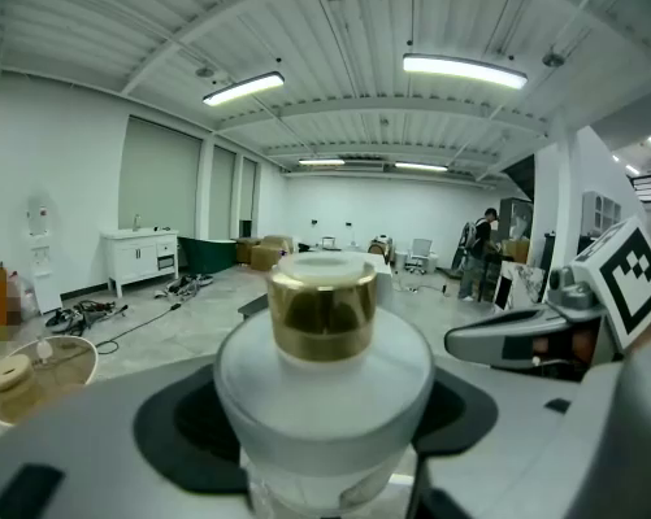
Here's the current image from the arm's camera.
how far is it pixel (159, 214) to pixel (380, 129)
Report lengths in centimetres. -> 401.9 cm
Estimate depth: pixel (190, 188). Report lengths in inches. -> 118.2 in
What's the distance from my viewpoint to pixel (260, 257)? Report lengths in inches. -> 136.9 in
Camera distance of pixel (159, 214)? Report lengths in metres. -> 2.501 m
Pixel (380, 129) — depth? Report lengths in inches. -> 121.3 in
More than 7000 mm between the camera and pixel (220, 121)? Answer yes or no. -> no
